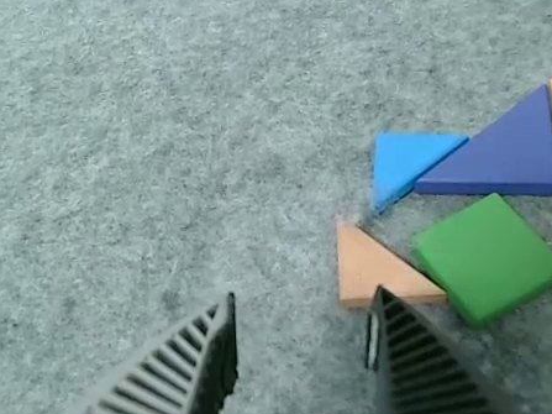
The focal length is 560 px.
Operator: Sweeping the tan triangle located at x=367, y=263 away from the green square means moving it which way in the image, right or left?
Options: right | left
Robot: left
Operator: For an arm entering from the right edge of the camera's view, which of the tan triangle located at x=367, y=263 or the green square is first in line?
Options: the green square | the tan triangle
Robot: the green square
Operator: Moving the blue triangle located at x=406, y=157 away from the photo's centre by pushing: which side is the pusher on, left or right?
Options: left | right
Robot: left
Operator: Suppose the blue triangle located at x=406, y=157 gets bumped leftward in the photo. Does that move it toward the centre?
Options: yes | no
Robot: yes
